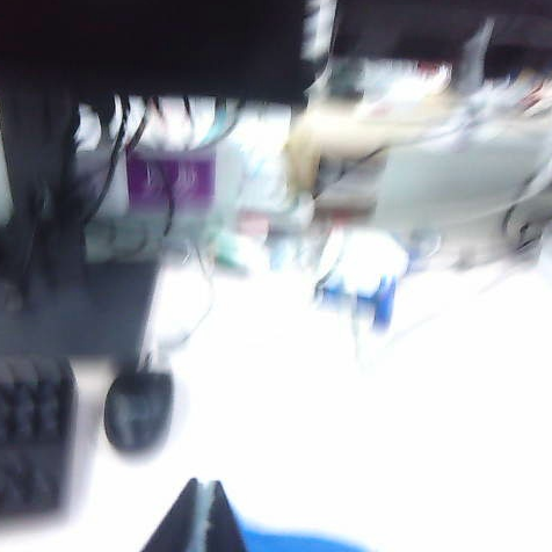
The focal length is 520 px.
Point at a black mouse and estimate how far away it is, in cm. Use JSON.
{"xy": [142, 396], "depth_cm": 47.5}
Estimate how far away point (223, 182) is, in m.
0.691
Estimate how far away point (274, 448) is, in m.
0.478
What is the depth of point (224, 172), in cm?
68.2
